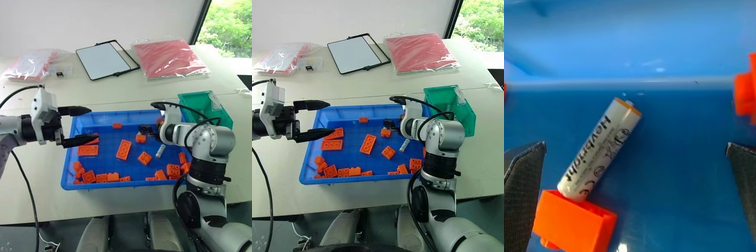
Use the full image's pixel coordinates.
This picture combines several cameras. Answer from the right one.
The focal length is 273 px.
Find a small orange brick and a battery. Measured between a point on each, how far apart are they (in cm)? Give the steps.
Small orange brick: pixel (573, 225), depth ≈ 12.1 cm
Battery: pixel (601, 150), depth ≈ 12.7 cm
Offset across the image ≈ 3.5 cm
Depth offset = 12.7 - 12.1 = 0.6 cm
Distance = sqrt(offset across the image^2 + depth offset^2) = sqrt(3.5^2 + 0.6^2) = 3.6 cm
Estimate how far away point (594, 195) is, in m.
0.136
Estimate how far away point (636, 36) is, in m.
0.098
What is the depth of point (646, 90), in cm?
13.4
